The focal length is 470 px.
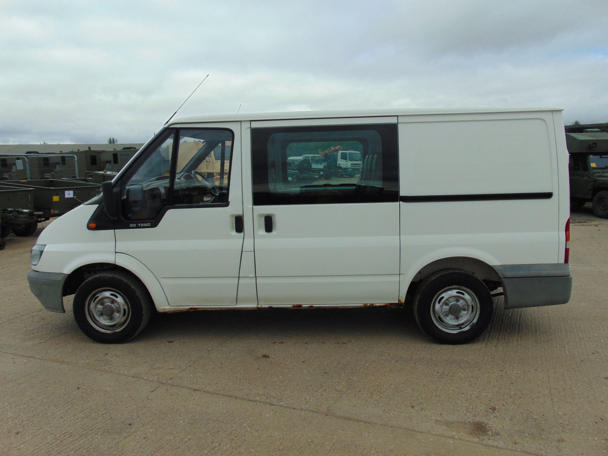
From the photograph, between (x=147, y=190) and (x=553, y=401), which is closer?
(x=553, y=401)

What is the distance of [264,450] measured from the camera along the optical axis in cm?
287

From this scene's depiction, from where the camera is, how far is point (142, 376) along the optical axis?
388cm

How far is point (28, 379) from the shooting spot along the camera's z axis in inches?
152

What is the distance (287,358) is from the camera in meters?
4.20

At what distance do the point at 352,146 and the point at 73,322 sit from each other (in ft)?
12.1

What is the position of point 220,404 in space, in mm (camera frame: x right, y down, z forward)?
(-610, 1292, 3410)

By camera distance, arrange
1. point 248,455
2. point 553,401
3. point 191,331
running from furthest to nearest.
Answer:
point 191,331 > point 553,401 > point 248,455

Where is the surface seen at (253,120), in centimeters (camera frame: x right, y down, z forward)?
(-46, -97, 418)

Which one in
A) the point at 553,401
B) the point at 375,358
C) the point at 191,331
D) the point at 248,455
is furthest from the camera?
the point at 191,331

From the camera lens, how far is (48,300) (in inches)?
176

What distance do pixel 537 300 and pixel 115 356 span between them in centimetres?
389

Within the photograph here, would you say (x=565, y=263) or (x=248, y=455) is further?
(x=565, y=263)

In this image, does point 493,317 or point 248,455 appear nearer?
point 248,455

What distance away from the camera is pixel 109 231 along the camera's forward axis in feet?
14.1

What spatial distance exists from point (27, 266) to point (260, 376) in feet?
21.1

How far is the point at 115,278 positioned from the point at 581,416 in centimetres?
392

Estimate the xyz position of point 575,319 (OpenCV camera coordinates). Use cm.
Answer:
(291, 99, 501)

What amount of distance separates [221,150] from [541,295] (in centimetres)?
317

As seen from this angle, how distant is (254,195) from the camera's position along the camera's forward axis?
4188mm

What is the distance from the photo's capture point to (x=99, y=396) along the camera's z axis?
3.56 m

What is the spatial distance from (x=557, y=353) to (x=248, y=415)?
9.23 ft

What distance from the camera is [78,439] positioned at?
3.02 metres
